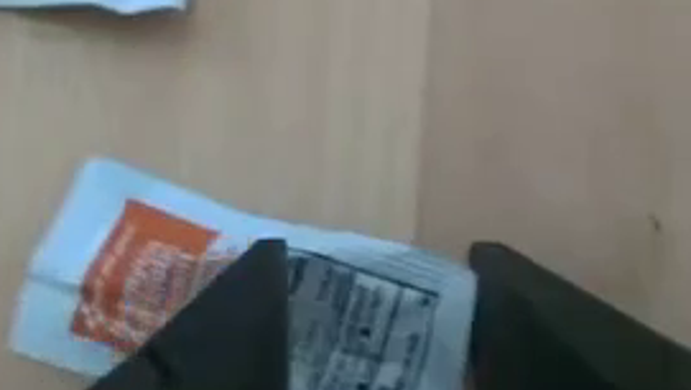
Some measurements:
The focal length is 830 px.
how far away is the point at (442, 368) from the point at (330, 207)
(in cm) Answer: 3
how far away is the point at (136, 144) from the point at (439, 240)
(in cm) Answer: 5
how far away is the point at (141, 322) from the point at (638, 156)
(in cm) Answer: 7
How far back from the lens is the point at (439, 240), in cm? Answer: 12
